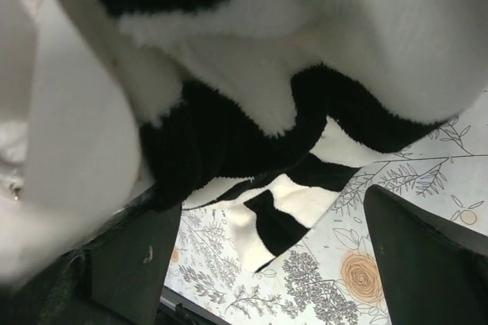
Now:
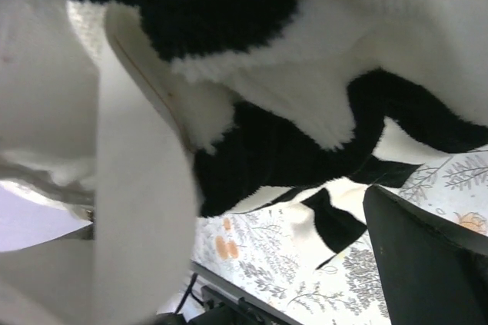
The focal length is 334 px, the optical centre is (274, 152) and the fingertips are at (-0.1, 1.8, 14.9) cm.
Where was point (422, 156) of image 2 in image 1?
[360, 159]
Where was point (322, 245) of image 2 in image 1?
[262, 248]
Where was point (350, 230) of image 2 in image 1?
[291, 233]
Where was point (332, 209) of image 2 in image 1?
[274, 211]
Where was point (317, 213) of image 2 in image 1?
[259, 216]
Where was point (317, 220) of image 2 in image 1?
[258, 223]
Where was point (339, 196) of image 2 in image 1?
[282, 198]
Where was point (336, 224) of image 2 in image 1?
[278, 227]
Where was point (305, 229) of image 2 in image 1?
[246, 232]
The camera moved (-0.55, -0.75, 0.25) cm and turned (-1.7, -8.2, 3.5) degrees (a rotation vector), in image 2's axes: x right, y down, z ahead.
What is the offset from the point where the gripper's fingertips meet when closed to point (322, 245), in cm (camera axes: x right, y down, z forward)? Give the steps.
In image 1: (262, 248)
Lens distortion: small
Corrected for the turn = (262, 248) rotated by (1.7, 8.2, -3.5) degrees = (315, 237)
Parallax in y = 237 - 245 = -8 px, too small to triangulate
Depth by eye ~ 32.5 cm
Right of the camera = (x - centre x) * depth / focal length = (322 - 274) * 32.5 / 334 = 4.7 cm
Down from the camera = (y - centre y) * depth / focal length = (245 - 152) * 32.5 / 334 = 9.0 cm
Offset = (right, down, depth) - fingertips = (4.7, 9.0, 32.5) - (-0.1, 1.8, 14.9) = (4.8, 7.2, 17.6) cm
Is that point where the fingertips would close? no
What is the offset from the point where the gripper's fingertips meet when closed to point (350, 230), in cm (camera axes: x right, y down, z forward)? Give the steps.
In image 1: (291, 233)
Lens distortion: small, but there's too little parallax to triangulate reliably
Depth by eye ~ 29.5 cm
Right of the camera = (x - centre x) * depth / focal length = (350 - 274) * 29.5 / 334 = 6.7 cm
Down from the camera = (y - centre y) * depth / focal length = (230 - 152) * 29.5 / 334 = 6.9 cm
Offset = (right, down, depth) - fingertips = (6.7, 6.9, 29.5) - (-0.1, 1.8, 14.9) = (6.8, 5.1, 14.6) cm
Is that point where the fingertips would close? no
